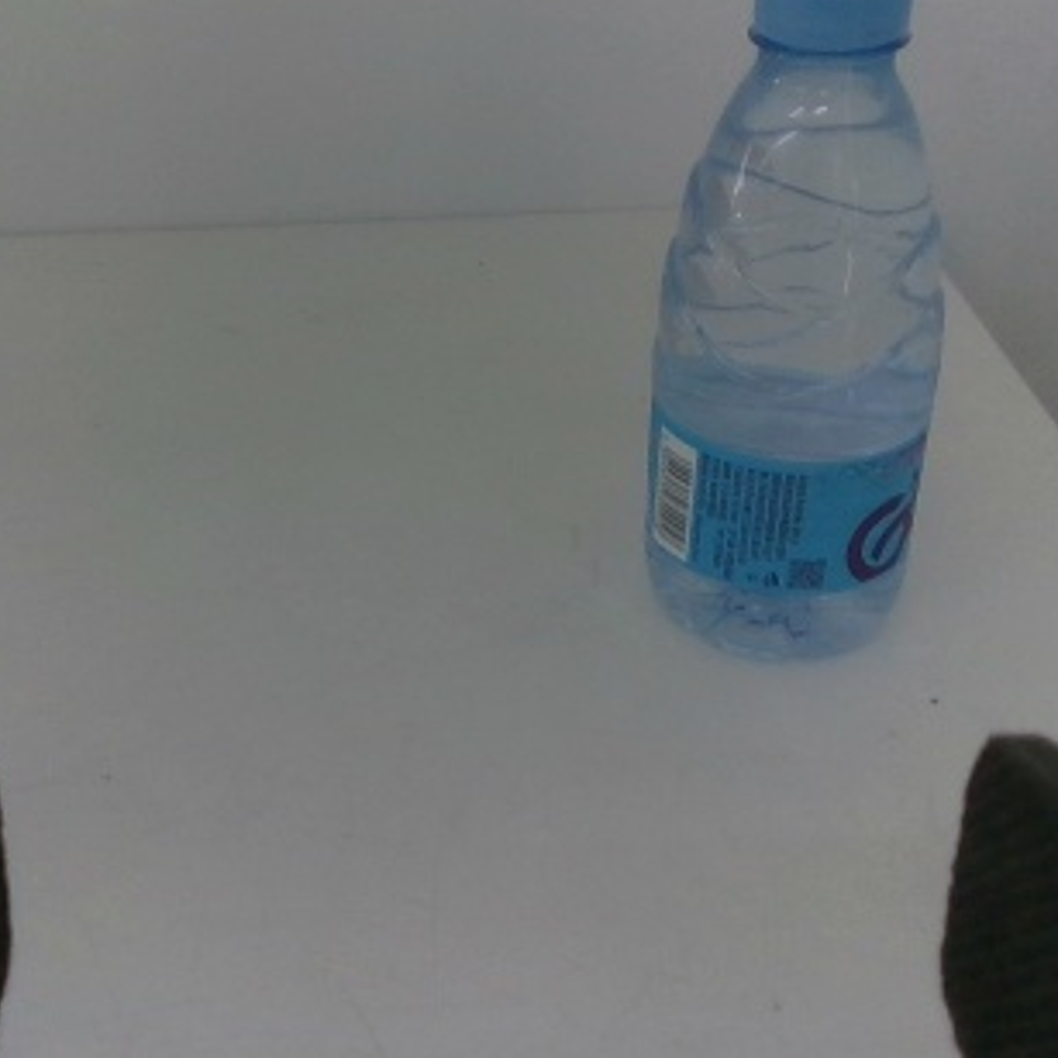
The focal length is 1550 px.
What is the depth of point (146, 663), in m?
0.40
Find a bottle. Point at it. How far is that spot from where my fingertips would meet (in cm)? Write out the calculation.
Where the fingertips would meet: at (469, 865), depth ≈ 11.9 cm
Bottle: at (797, 311), depth ≈ 34.3 cm
Forward = object depth - fingertip depth = 34.3 - 11.9 = 22.4 cm
Right of the fingertips ≈ 8.6 cm
Down from the fingertips ≈ -6.1 cm
Distance = √(forward² + right² + down²) = √(22.4² + 8.6² + (-6.1)²) = 24.8 cm
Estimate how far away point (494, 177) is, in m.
0.63
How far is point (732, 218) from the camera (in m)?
0.34
